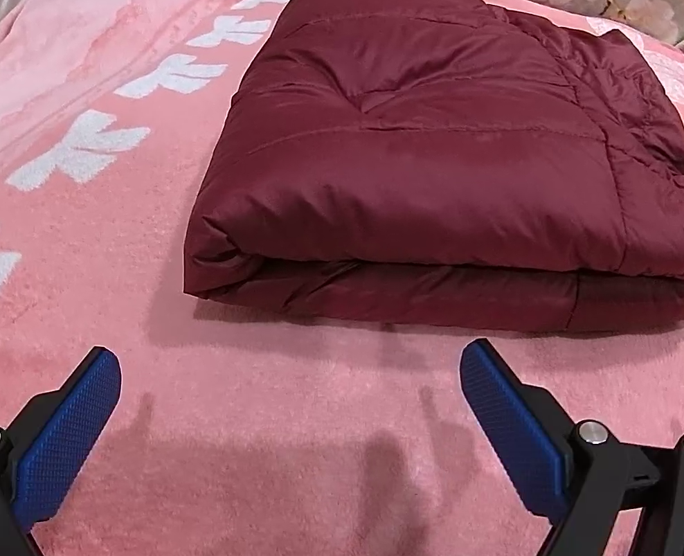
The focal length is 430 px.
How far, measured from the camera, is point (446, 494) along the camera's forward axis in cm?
12.8

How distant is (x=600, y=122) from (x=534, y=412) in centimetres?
14.4

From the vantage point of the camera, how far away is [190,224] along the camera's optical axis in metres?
0.138

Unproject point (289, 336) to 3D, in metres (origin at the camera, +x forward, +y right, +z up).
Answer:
(0.172, -0.021, -0.024)

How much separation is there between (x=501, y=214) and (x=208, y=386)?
120 mm

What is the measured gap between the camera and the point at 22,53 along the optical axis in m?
0.408

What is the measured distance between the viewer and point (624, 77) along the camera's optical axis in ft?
0.622

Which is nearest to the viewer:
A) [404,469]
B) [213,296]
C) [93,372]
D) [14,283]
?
[93,372]

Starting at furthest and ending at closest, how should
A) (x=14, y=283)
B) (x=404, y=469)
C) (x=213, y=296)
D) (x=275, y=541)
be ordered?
(x=14, y=283) → (x=213, y=296) → (x=404, y=469) → (x=275, y=541)

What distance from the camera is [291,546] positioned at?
0.369 feet

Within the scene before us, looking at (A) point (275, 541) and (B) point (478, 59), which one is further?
(B) point (478, 59)

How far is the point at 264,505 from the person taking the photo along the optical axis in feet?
0.402

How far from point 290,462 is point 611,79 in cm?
24.6

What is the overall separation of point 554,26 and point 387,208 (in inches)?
8.30

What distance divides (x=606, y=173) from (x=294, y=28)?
0.181 m

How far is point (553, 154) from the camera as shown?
134mm

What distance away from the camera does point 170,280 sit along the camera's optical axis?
0.190m

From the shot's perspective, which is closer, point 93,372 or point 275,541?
point 93,372

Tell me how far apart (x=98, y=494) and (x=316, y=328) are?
0.355ft

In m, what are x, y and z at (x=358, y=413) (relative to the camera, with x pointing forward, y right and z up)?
(0.149, 0.007, -0.049)

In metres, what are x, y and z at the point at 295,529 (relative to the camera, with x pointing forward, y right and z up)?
(0.117, -0.012, -0.080)

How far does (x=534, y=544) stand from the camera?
4.41 inches
